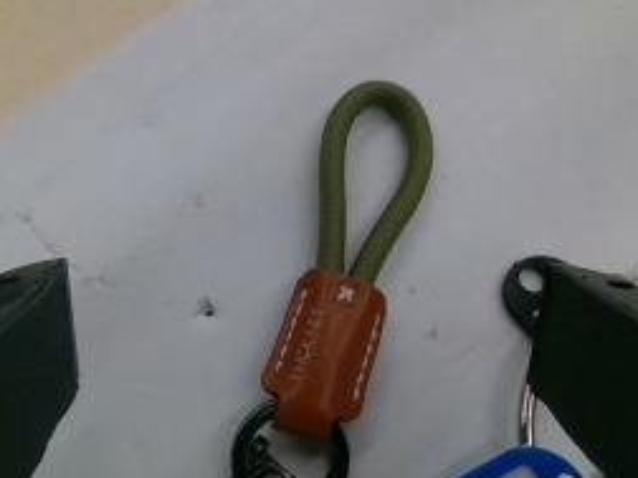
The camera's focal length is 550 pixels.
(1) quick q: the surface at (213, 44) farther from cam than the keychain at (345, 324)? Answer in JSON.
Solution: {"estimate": true}
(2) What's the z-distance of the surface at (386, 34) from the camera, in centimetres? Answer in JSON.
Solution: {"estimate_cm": 18.3}
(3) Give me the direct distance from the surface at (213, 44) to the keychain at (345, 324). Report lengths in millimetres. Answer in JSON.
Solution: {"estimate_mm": 105}
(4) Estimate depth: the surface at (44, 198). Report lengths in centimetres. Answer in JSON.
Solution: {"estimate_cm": 15.2}
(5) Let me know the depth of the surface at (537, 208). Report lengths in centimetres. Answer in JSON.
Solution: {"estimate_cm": 16.0}
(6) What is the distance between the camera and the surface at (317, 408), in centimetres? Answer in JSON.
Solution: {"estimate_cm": 12.2}
